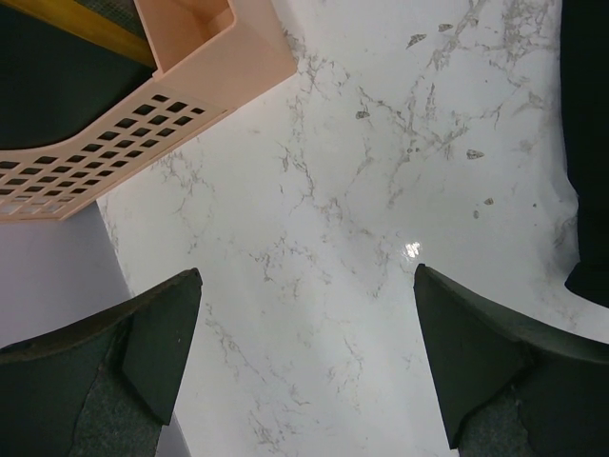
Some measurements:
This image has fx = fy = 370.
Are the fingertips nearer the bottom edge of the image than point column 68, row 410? No.
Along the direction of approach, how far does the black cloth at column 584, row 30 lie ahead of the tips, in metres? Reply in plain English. Approximately 0.149 meters.
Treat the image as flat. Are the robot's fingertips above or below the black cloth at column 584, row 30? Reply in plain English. The robot's fingertips appear below the black cloth at column 584, row 30 in the image.
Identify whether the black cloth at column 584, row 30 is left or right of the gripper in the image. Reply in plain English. Confirmed: right.
